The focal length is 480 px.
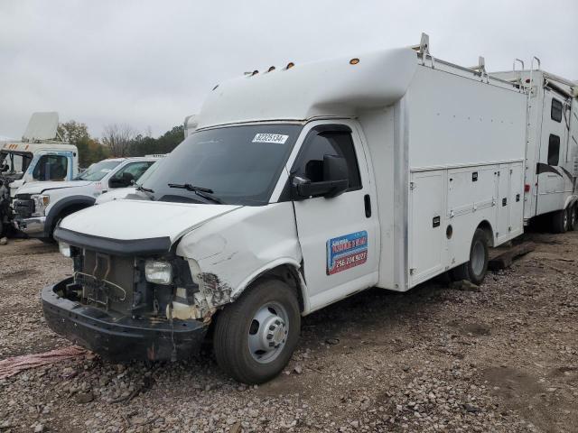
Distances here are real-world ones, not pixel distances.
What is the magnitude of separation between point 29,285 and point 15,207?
141 inches

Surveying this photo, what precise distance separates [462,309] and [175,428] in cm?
364

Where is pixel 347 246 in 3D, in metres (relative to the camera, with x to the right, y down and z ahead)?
(0.53, 0.28, 4.38)

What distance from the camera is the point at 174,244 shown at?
10.6 feet

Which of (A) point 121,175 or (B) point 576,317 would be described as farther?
(A) point 121,175

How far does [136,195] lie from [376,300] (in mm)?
3159

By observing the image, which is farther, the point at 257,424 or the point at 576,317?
the point at 576,317

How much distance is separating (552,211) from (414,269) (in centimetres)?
672

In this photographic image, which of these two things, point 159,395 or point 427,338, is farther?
point 427,338

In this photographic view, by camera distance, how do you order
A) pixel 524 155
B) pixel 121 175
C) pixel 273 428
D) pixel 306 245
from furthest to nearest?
pixel 121 175 > pixel 524 155 > pixel 306 245 > pixel 273 428

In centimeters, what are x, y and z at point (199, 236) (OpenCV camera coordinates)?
(-61, 14, 325)

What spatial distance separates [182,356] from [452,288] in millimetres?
4204

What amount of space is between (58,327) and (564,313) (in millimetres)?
5109

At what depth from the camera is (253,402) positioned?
3.54 m

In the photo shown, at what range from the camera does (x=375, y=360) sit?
4.23 m

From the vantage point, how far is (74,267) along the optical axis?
3.96 meters

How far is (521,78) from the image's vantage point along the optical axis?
8438 mm

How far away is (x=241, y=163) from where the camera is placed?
4.11m

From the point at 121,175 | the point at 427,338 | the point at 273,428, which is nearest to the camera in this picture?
the point at 273,428

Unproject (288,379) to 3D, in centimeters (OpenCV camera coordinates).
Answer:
(0, 133, 392)

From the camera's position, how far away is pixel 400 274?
4770mm

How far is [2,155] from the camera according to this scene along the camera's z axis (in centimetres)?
1255

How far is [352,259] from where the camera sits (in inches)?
176
